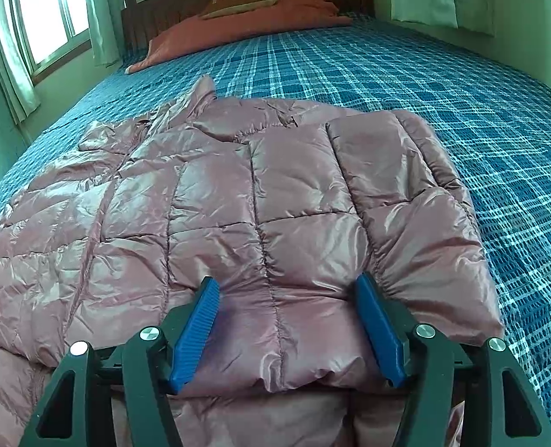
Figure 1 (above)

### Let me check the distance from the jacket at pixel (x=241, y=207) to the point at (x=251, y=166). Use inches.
1.6

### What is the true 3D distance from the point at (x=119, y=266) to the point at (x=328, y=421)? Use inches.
5.3

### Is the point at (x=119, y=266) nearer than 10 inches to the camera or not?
Yes.

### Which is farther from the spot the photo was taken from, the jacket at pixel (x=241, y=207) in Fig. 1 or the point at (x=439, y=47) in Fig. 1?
point at (x=439, y=47) in Fig. 1

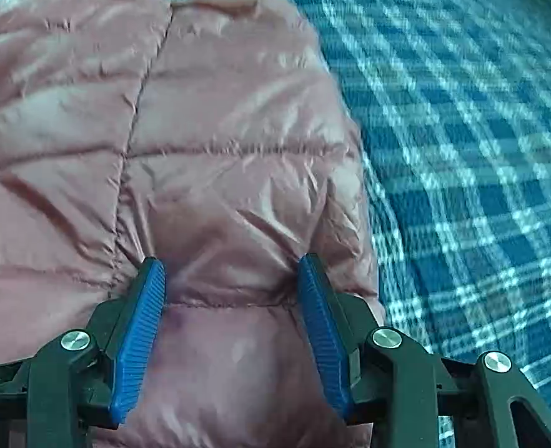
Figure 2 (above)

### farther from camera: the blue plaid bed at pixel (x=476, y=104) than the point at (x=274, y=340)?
Yes.

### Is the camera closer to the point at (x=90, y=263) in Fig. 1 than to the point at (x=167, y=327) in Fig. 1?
No.

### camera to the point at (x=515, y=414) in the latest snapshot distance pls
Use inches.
2.3

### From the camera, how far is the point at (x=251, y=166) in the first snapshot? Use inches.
7.0

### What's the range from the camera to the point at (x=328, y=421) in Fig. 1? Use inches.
3.4

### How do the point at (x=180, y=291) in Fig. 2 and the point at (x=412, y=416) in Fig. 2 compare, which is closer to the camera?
point at (x=412, y=416) in Fig. 2

